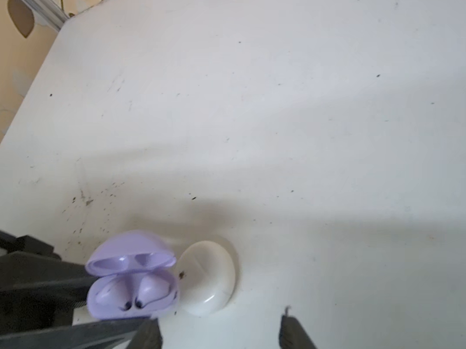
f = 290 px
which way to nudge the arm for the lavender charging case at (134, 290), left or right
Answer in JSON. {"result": "left"}
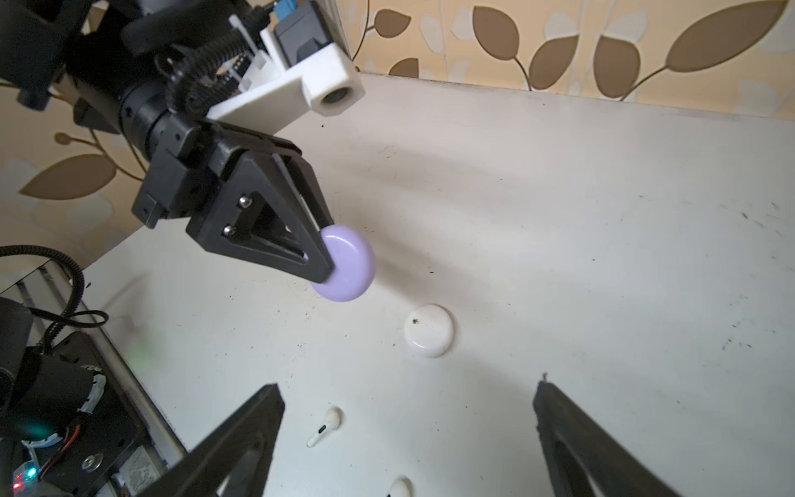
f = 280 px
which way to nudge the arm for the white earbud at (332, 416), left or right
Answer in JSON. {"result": "left"}
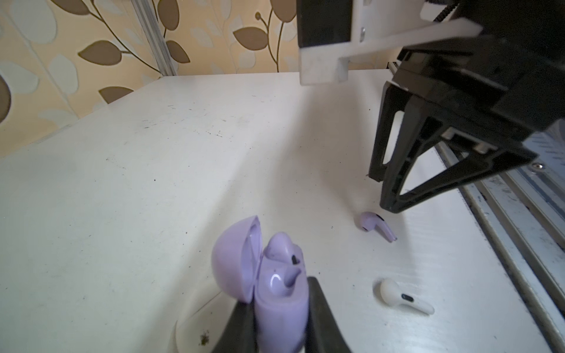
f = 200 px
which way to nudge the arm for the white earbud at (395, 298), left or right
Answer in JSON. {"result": "right"}
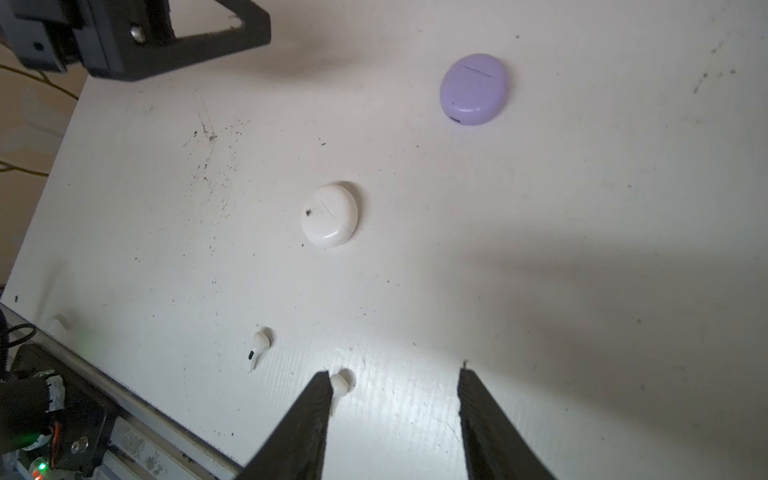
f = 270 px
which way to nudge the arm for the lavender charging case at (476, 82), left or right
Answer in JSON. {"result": "right"}
